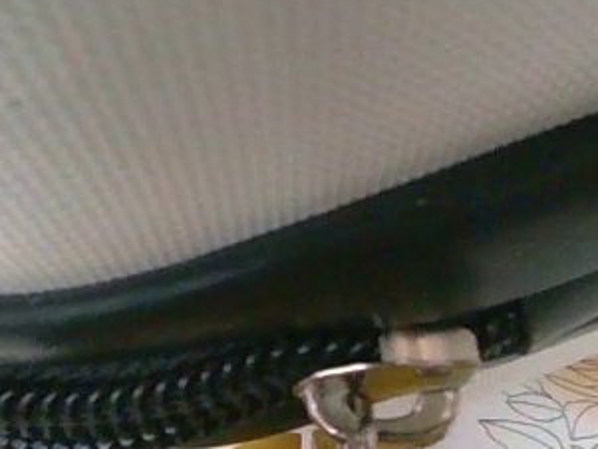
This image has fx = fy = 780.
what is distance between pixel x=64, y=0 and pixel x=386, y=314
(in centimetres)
3.9 centimetres
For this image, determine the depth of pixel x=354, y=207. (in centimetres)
6.2 centimetres
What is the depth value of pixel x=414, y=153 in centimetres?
6.0 centimetres
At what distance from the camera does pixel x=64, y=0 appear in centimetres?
4.3 centimetres
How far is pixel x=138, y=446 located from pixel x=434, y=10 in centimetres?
4.5 centimetres
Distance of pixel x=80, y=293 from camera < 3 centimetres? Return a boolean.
false
